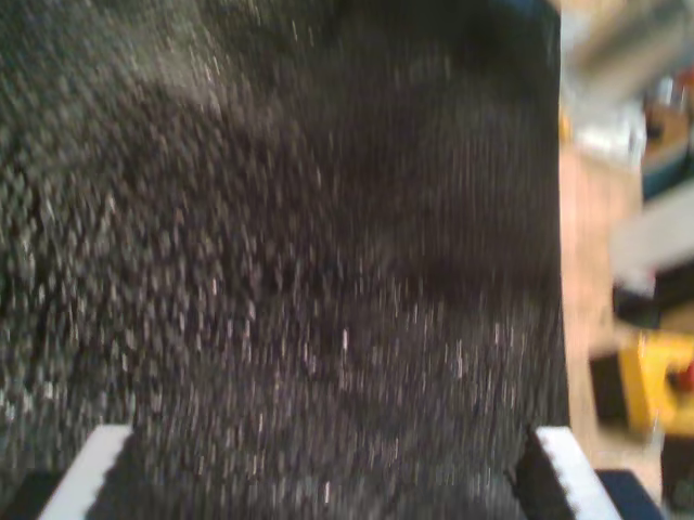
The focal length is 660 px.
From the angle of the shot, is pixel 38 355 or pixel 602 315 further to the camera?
pixel 602 315

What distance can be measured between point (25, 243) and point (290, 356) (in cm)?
14.2

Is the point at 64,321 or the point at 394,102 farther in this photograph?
the point at 394,102

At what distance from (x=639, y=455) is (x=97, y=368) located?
17.48 inches

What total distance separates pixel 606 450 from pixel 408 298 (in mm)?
250

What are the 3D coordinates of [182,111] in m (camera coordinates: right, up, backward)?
(-0.096, 0.090, -0.387)

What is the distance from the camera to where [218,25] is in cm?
43.0

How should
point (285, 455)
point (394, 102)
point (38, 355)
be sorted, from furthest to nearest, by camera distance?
point (394, 102) > point (285, 455) > point (38, 355)

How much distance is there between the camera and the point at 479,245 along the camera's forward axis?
0.45m

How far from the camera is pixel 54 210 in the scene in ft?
1.08

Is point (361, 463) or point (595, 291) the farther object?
point (595, 291)

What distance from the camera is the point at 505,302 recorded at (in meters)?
0.44

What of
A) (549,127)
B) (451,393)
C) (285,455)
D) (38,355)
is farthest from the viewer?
(549,127)

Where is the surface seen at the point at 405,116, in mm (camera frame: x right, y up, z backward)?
(40, 106, -473)

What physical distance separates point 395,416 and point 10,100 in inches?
10.34

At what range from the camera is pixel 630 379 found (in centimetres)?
52.0

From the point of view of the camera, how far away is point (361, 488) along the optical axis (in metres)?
0.35

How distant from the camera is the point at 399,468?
36.0 cm

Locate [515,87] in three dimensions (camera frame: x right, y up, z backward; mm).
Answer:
(135, 144, -539)

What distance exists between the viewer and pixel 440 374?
1.298ft

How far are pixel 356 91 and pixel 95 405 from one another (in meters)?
0.27

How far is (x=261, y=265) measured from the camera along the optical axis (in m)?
0.37
